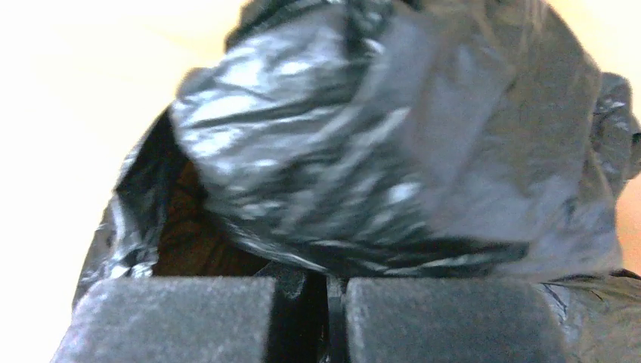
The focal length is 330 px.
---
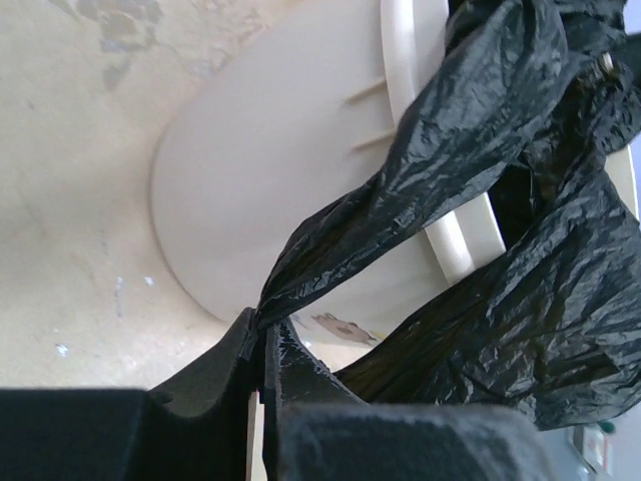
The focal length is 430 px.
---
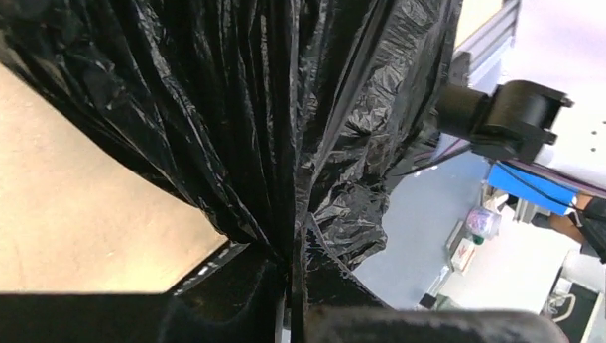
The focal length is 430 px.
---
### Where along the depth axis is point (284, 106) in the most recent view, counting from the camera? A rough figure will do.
About 105 millimetres

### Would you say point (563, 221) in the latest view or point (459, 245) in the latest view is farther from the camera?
Point (563, 221) in the latest view

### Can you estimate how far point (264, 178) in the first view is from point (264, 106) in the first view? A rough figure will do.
About 16 millimetres

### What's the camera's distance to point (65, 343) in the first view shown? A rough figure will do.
About 31 millimetres

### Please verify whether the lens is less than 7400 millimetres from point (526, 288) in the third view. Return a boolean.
True

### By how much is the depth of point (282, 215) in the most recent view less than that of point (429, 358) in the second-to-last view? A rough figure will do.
36 millimetres

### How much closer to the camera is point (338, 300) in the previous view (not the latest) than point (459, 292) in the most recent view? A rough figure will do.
2793 millimetres

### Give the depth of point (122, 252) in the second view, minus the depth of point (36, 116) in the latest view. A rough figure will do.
83 millimetres

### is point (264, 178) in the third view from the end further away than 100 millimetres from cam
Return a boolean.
False

